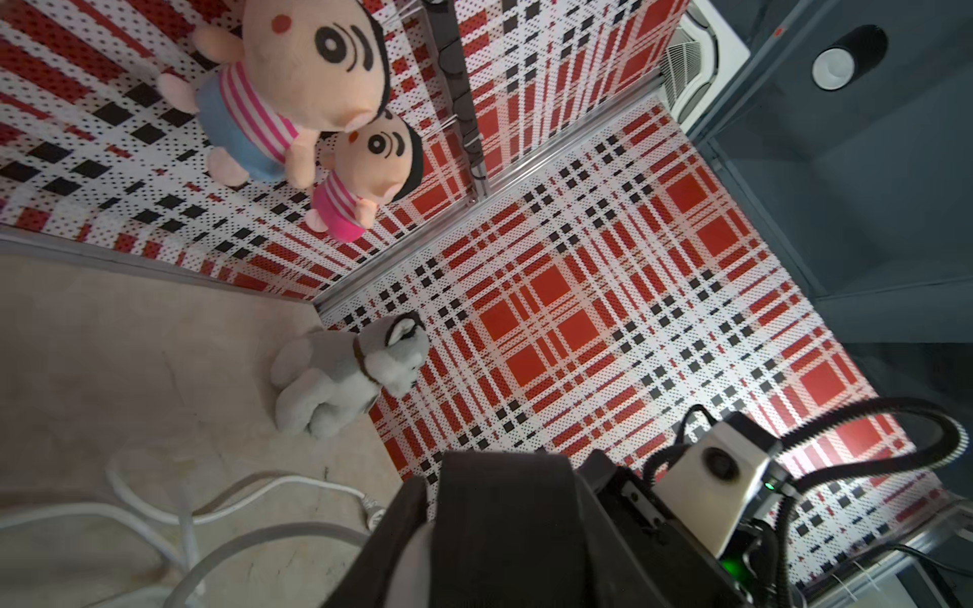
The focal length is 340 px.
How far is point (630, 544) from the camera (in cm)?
24.1
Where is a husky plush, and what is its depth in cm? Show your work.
Position in the image: (332, 370)
Edges: (341, 331), (359, 413)
Size in the image = sqrt((359 - 341)^2 + (413 - 331)^2) = 84 px
True size ≈ 12.7 cm
Depth = focal length * true size / size in the image = 340 * 12.7 / 84 = 51.4 cm
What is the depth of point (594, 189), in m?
0.816
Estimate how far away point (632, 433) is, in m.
0.744
